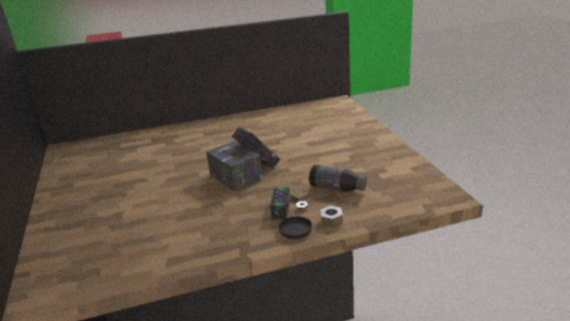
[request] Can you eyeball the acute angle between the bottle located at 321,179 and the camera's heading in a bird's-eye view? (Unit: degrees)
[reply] 61
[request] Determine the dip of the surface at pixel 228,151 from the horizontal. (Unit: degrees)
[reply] 0
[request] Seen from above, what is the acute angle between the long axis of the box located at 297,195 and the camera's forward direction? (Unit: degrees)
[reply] 40
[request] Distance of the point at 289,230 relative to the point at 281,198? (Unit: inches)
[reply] 3
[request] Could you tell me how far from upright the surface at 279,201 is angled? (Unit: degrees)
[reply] 88
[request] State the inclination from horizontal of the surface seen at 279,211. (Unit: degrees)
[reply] 88
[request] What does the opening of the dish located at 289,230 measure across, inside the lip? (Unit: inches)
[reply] 2
